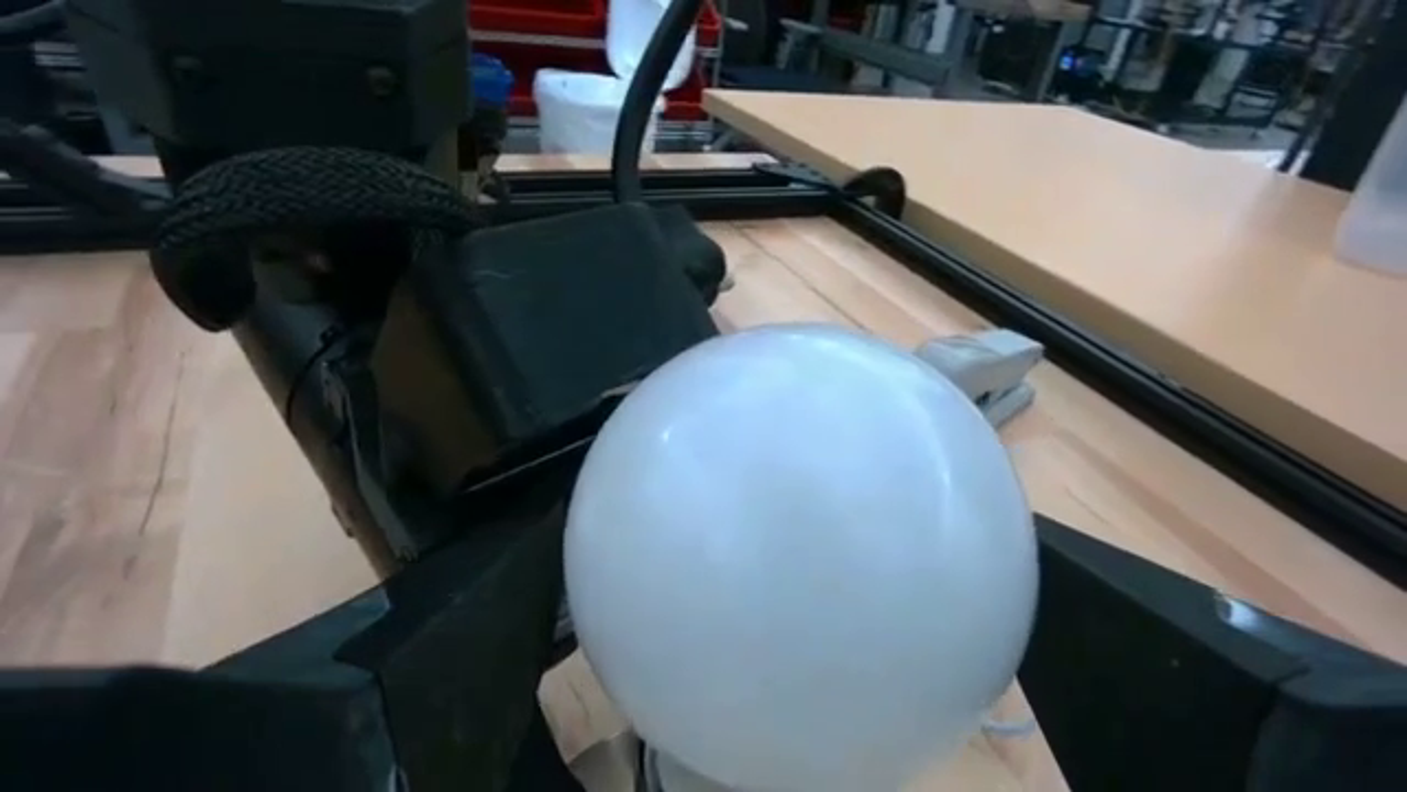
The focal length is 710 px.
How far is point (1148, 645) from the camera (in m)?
0.070
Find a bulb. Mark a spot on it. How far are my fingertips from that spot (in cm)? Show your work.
Where the fingertips would meet: pixel (772, 517), depth ~ 10.9 cm
Bulb: pixel (803, 535), depth ~ 7.6 cm
Forward = object depth - fingertip depth = 7.6 - 10.9 = -3.3 cm
Right of the fingertips ~ 0.0 cm
Down from the fingertips ~ -0.3 cm
Total distance = sqrt(forward**2 + right**2 + down**2) = sqrt((-3.3)**2 + 0.0**2 + (-0.3)**2) = 3.3 cm
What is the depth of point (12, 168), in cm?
35.7
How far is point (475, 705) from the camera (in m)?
0.074
